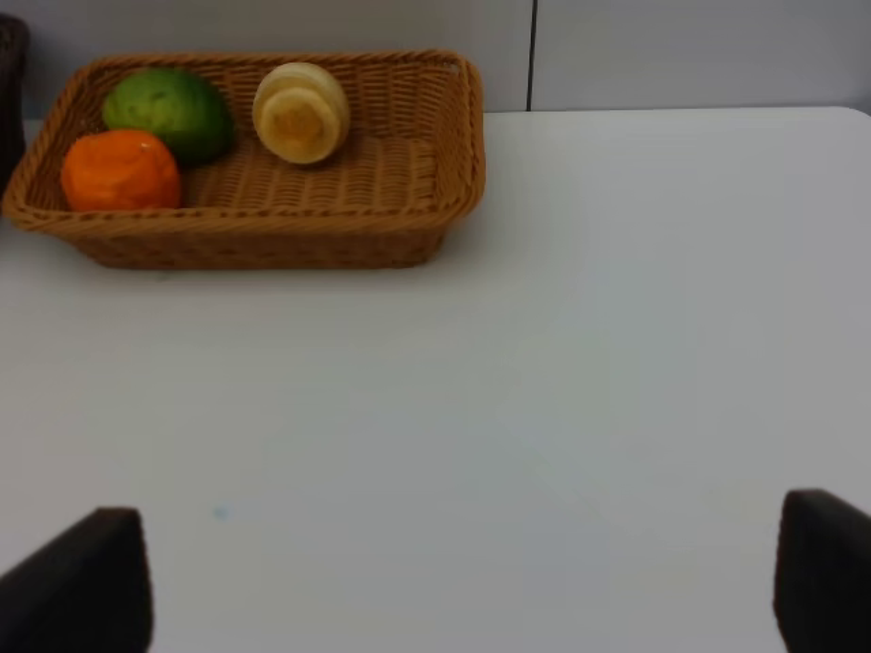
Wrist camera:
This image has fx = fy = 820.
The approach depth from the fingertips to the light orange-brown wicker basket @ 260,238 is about 15.6 in.
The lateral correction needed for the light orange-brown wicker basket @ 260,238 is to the left.
